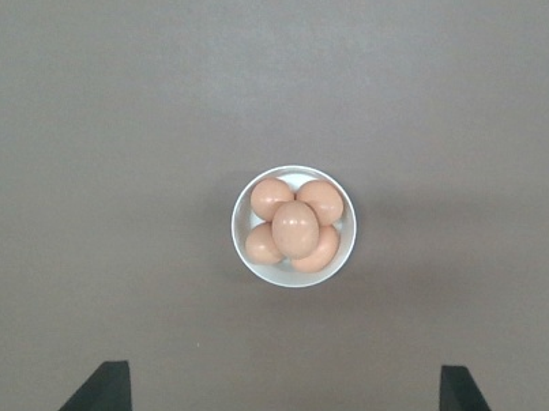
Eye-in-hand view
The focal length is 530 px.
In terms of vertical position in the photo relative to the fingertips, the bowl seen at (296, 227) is further up.
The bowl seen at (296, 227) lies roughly 32.0 cm from the fingertips.
